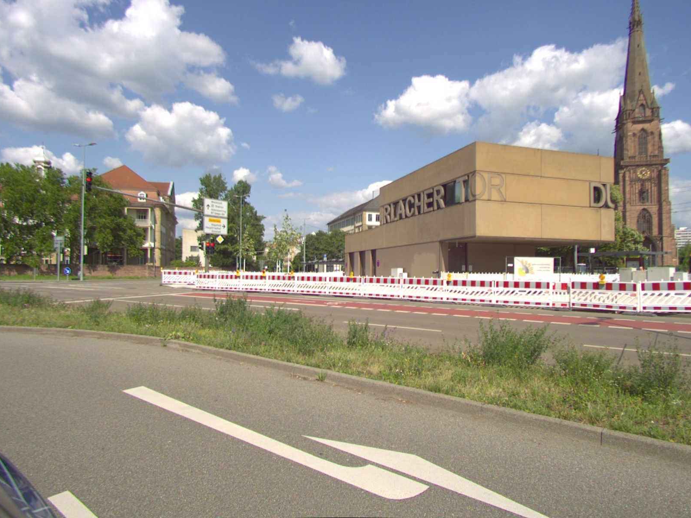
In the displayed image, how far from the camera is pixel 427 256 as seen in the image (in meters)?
26.2

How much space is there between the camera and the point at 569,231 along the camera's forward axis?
75.9 ft

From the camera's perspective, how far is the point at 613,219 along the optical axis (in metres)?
24.0

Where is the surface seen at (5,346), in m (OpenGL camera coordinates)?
(-6.18, -1.54, -7.88)

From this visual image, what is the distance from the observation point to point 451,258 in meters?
25.1

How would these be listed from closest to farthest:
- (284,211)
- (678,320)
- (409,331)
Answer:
(409,331) → (678,320) → (284,211)

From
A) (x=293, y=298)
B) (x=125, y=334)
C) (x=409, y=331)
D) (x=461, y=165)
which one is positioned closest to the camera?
(x=125, y=334)

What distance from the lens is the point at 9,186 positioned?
7211 cm

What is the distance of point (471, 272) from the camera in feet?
82.8

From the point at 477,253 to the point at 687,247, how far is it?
2255 inches

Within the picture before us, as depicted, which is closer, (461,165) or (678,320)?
(678,320)

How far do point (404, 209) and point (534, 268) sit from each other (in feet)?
32.5

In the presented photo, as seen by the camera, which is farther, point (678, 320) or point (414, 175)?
point (414, 175)

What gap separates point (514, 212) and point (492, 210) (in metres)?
1.31

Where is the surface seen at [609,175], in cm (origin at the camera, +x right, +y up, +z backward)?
(1477, 457, -2401)

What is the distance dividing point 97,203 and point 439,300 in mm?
74074

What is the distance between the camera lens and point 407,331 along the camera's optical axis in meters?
10.4

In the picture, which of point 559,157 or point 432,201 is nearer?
point 559,157

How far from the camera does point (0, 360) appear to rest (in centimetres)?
681

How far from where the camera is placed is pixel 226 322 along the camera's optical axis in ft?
30.5

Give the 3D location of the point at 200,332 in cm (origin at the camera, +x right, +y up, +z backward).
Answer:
(-317, -156, -947)

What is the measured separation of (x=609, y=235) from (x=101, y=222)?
251 feet

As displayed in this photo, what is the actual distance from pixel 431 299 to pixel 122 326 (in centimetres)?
1276
